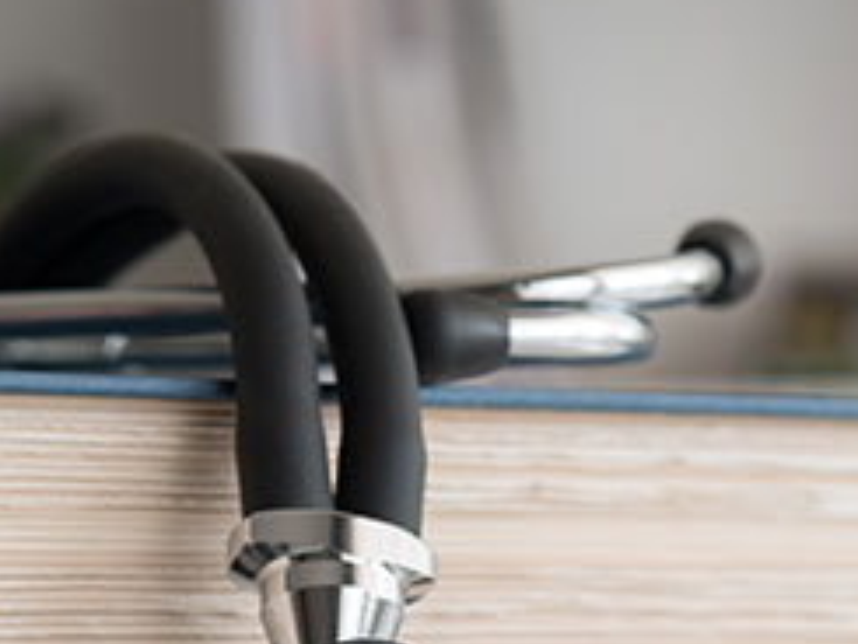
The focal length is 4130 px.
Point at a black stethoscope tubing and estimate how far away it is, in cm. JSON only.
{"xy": [260, 306], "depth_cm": 50.5}
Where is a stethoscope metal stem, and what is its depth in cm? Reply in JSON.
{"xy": [197, 320], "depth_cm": 55.2}
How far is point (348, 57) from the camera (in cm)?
170.5
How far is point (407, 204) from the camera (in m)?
1.704
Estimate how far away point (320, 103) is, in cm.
170.1
